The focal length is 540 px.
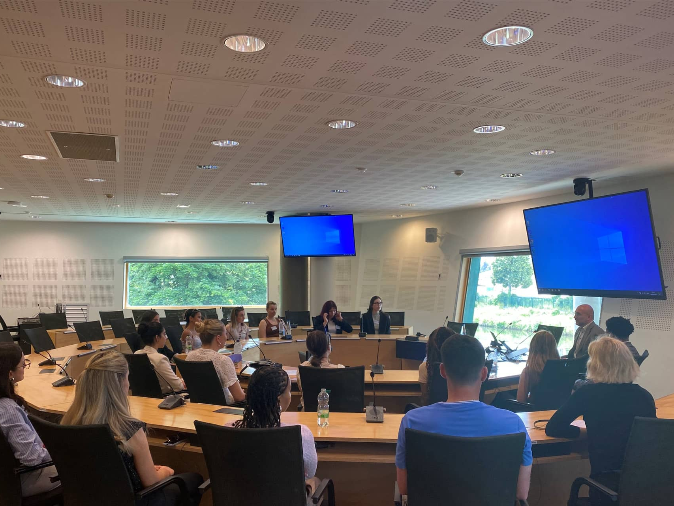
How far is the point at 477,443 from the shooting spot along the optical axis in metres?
2.06

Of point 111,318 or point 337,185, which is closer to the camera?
point 337,185

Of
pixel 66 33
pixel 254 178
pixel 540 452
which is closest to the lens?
pixel 66 33

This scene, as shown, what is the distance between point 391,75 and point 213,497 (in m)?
2.77

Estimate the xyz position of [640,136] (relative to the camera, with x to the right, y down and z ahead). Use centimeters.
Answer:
(293, -113, 532)

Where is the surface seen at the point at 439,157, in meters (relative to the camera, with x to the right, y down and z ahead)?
(1.18, -1.09, 6.26)

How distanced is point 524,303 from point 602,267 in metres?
3.17

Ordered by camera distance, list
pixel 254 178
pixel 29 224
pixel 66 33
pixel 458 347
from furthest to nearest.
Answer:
1. pixel 29 224
2. pixel 254 178
3. pixel 66 33
4. pixel 458 347

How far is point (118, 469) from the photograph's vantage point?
244 cm

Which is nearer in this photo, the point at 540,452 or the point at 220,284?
the point at 540,452

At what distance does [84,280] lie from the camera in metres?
13.6

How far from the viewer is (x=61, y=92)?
3889 millimetres

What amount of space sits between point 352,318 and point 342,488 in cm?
663

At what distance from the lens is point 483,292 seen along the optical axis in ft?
36.5

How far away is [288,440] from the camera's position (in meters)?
2.28

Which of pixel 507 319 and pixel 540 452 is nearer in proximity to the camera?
pixel 540 452

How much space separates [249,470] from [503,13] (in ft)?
8.39

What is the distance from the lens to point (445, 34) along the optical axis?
10.0ft

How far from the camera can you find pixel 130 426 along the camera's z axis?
2.59m

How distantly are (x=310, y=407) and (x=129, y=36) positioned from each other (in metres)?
2.84

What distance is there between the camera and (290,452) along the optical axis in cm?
229

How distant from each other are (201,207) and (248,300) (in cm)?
460

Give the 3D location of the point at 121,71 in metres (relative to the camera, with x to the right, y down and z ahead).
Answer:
(-1.41, -1.18, 3.50)
